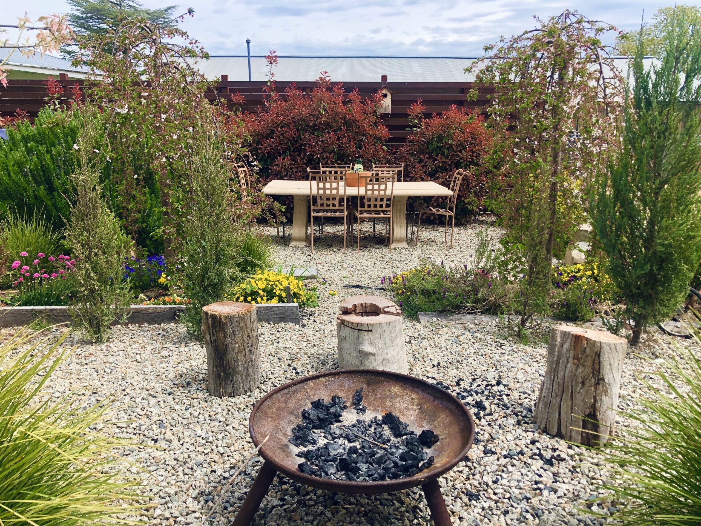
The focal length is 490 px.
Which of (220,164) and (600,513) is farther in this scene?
(220,164)

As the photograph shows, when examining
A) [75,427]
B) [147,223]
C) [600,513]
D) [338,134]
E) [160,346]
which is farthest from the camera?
[338,134]

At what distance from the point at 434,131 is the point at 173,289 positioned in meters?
5.98

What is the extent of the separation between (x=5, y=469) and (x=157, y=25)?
437 cm

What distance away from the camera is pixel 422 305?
4.56 m

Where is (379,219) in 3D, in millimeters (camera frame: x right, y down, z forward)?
(577, -879, 9836)

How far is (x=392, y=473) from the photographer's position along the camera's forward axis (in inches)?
77.4

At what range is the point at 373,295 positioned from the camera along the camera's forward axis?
5.21m

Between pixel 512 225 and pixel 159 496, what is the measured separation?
330 cm

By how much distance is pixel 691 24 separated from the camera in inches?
137

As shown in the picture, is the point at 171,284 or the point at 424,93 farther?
the point at 424,93

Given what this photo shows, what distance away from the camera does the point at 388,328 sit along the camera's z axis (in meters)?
3.06

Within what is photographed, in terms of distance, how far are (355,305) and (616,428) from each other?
171 centimetres

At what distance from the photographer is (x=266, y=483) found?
6.23 ft

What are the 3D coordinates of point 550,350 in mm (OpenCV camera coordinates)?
(1062, 466, 2615)

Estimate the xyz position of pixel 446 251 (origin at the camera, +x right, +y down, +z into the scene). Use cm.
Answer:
(142, -17, 723)

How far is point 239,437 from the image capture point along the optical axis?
8.51ft

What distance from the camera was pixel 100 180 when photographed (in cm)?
530

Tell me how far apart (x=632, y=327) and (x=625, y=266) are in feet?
1.89

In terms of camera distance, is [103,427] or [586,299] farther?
[586,299]

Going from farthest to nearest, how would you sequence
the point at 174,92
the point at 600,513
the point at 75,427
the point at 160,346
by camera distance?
1. the point at 174,92
2. the point at 160,346
3. the point at 600,513
4. the point at 75,427

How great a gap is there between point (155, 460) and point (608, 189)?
4506mm

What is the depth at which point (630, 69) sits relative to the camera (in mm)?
3623
